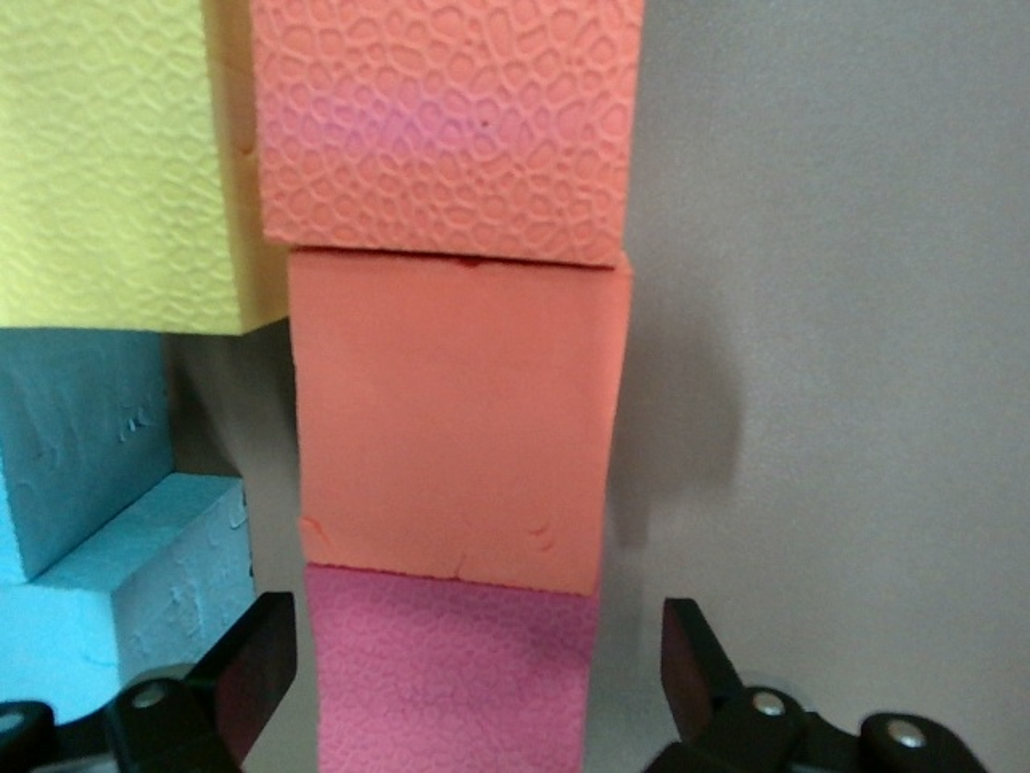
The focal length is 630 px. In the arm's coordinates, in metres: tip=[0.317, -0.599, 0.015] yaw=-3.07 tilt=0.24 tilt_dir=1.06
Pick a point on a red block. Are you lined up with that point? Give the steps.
Red block: at (459, 677)
Where the gripper would land: (480, 629)
Error right in the image ≈ 0.002 m
Error up in the image ≈ 0.016 m, after correcting for the viewing angle (in raw pixels, the point is below the landing spot)
Image right, in the arm's axes = (cos(yaw), sin(yaw)) = (cos(-3.07), sin(-3.07)) = (-0.997, -0.072)
Image up, in the arm's axes = (-sin(yaw), cos(yaw)) = (0.072, -0.997)
Move = error right · image right + error up · image up = 0.002 · (-0.997, -0.072) + 0.016 · (0.072, -0.997) = (-0.001, -0.016) m
Goal = tip + move = (0.317, -0.599) + (-0.001, -0.016) = (0.316, -0.615) m
Distance to move = √((-0.001)² + (-0.016)²) = 0.016 m
Lined up (within 0.02 m)? 0.016 < 0.02, so yes
